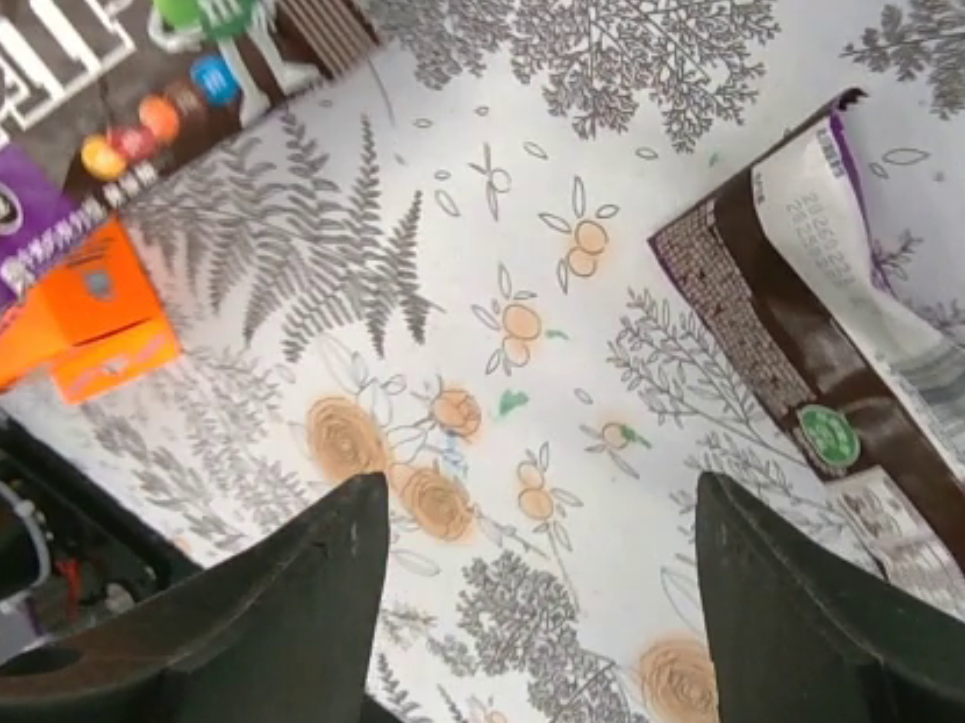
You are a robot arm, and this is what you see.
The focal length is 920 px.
> Judged from the camera's view, is the sentence 'the purple-brown packet near <161, 8> is not on the gripper's left' true or false?
false
> Once the picture is rotated 180 degrees, which would have the larger top-origin y pixel value, the purple-brown packet near <161, 8> or the brown packet near <910, 435>?
the purple-brown packet
> If a box is put right beside the brown packet near <910, 435> on its left-hand side in the picture, is it horizontally closer to the purple-brown packet near <161, 8> than the brown packet near <910, 435> is?
yes
